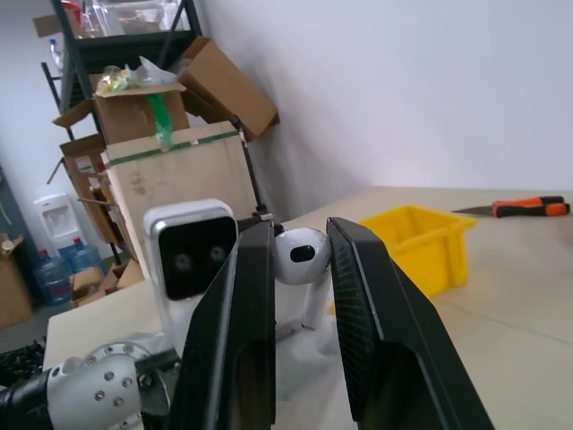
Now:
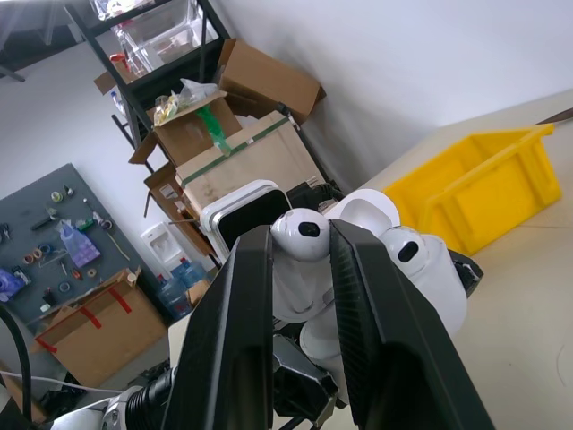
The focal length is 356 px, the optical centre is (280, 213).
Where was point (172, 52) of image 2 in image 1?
[135, 25]
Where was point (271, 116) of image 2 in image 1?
[222, 125]
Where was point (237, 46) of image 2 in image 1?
[209, 46]
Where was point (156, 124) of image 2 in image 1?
[98, 92]
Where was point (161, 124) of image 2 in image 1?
[105, 95]
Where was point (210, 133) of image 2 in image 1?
[157, 122]
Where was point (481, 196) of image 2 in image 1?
[409, 265]
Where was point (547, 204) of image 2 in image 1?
[456, 285]
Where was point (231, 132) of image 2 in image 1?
[178, 127]
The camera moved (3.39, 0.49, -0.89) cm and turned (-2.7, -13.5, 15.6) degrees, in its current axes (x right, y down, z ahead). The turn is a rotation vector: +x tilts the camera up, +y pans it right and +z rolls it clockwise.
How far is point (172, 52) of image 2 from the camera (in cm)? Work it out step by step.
Match in image 1: (135, 25)
Lens distortion: small
Without the rotation = (135, 25) rotated by (2.7, 13.5, -15.6) degrees = (179, 52)
Disparity in x = 179 - 172 = 7 px, too small to triangulate
Estimated depth ≈ 145.5 cm
